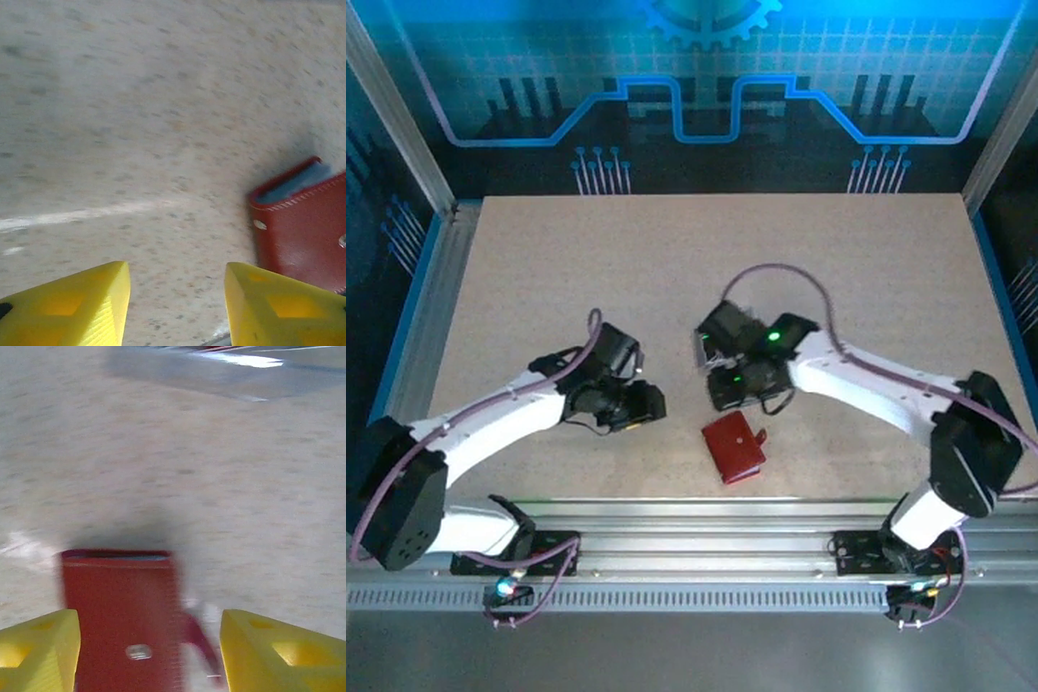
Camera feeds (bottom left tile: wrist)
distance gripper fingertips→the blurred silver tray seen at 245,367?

About 14.9 centimetres.

